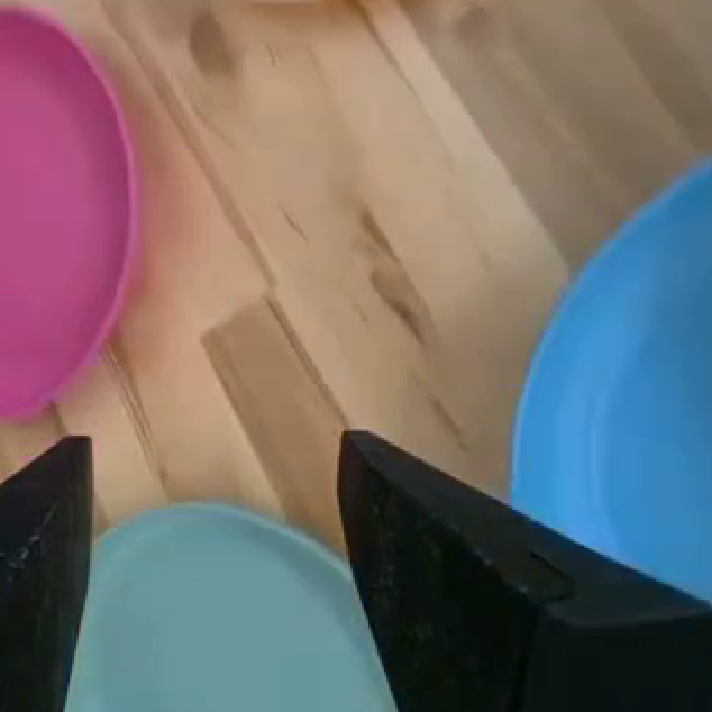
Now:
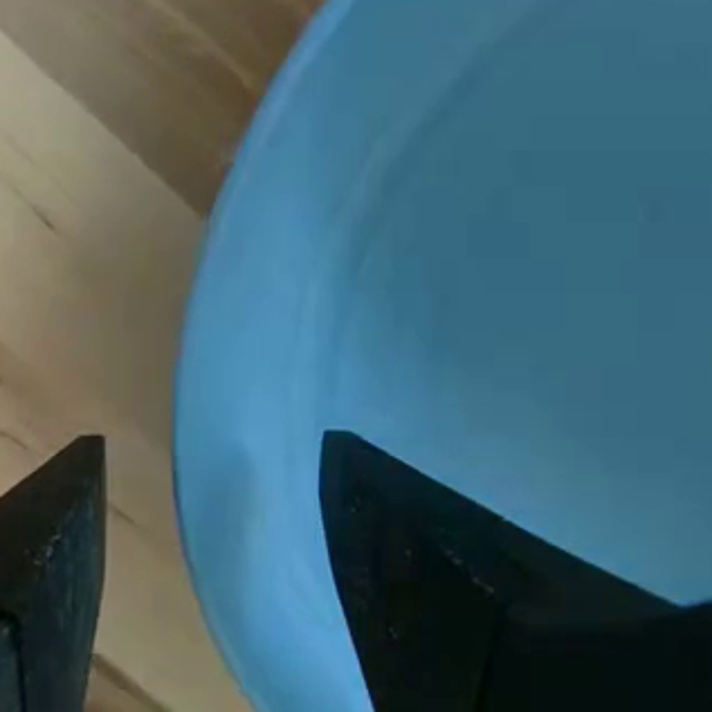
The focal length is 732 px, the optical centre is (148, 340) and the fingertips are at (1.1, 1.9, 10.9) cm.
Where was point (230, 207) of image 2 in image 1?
[591, 270]
